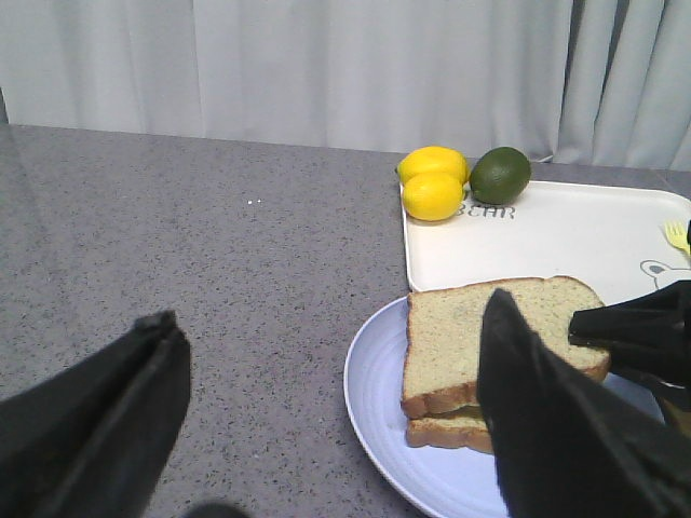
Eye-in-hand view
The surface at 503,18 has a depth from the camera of 27.0 inches.
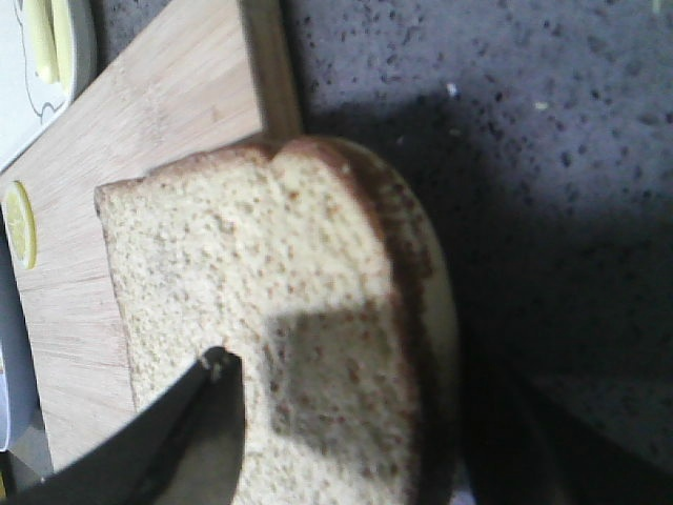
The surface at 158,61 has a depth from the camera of 7.5 inches.
